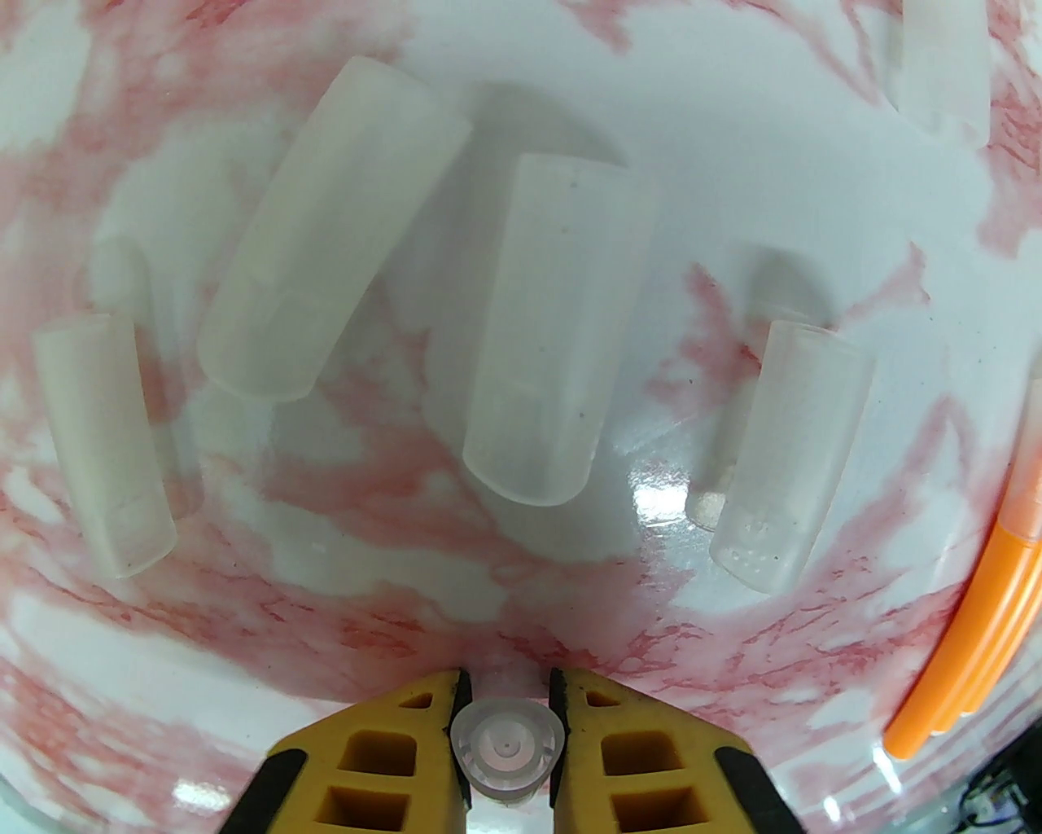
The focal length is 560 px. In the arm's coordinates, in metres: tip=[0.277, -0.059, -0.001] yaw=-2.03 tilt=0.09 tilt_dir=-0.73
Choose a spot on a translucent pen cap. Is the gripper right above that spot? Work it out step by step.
Translucent pen cap: at (505, 748)
Spot straight below the gripper: (478, 674)
Offset right in the image ≈ 0.003 m
Offset up in the image ≈ 0.010 m (measured in the arm's xy plane; from this camera angle, the point appears below the landing spot)
Image right, in the arm's axes = (cos(yaw), sin(yaw)) = (cos(-2.03), sin(-2.03)) = (-0.443, -0.896)
Image up, in the arm's axes = (-sin(yaw), cos(yaw)) = (0.896, -0.443)
Move = offset right × image right + offset up × image up = 0.003 × (-0.443, -0.896) + 0.010 × (0.896, -0.443) = (0.008, -0.007) m
Target = tip + move = (0.277, -0.059) + (0.008, -0.007) = (0.285, -0.066) m
Distance to move = √(0.008² + (-0.007)²) = 0.011 m
Lined up (within 0.02 m)? 0.011 < 0.02, so yes
